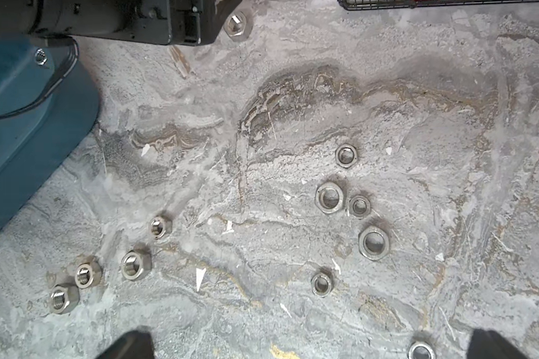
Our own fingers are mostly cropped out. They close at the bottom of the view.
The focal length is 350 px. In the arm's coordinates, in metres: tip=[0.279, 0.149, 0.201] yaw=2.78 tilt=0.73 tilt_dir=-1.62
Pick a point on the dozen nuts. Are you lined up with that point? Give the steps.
Dozen nuts: at (373, 241)
Spot straight below the gripper: (378, 276)
Offset right in the image ~ -0.003 m
Offset up in the image ~ 0.025 m
Image right, in the arm's axes = (cos(yaw), sin(yaw)) = (cos(2.78), sin(2.78)) = (-0.935, 0.354)
Image up, in the arm's axes = (-sin(yaw), cos(yaw)) = (-0.354, -0.935)
Move = offset right * image right + offset up * image up = -0.003 * (-0.935, 0.354) + 0.025 * (-0.354, -0.935) = (-0.006, -0.024) m
Goal = tip + move = (0.279, 0.149) + (-0.006, -0.024) = (0.273, 0.125) m
Distance to move = sqrt((-0.006)**2 + (-0.024)**2) = 0.025 m
Lined up (within 0.02 m)? 0.025 >= 0.02, so no
